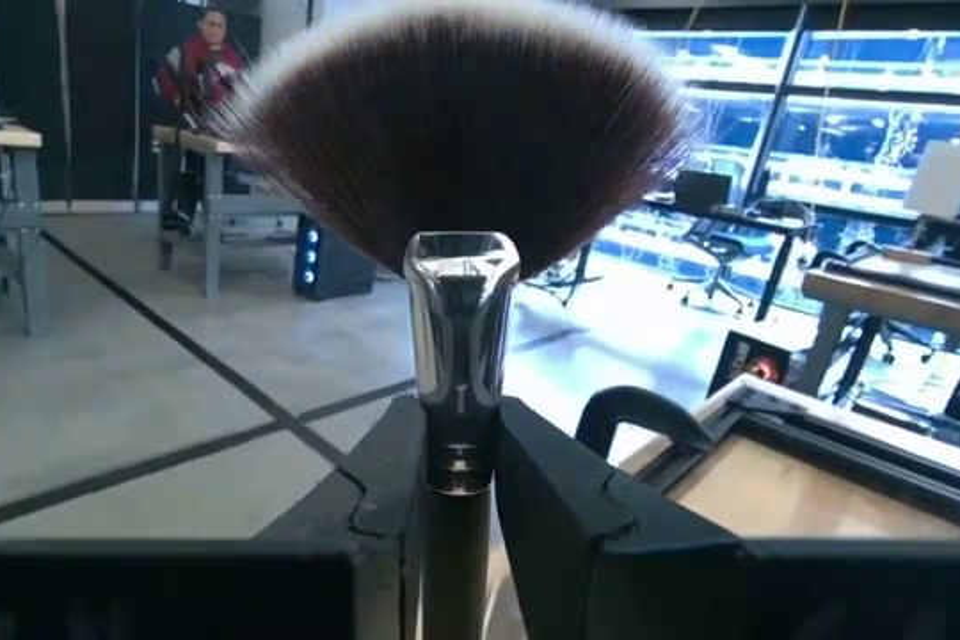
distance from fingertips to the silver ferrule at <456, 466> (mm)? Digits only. 16
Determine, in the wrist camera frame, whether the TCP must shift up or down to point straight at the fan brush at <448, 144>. up
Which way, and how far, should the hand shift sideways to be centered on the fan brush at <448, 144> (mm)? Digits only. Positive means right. -3
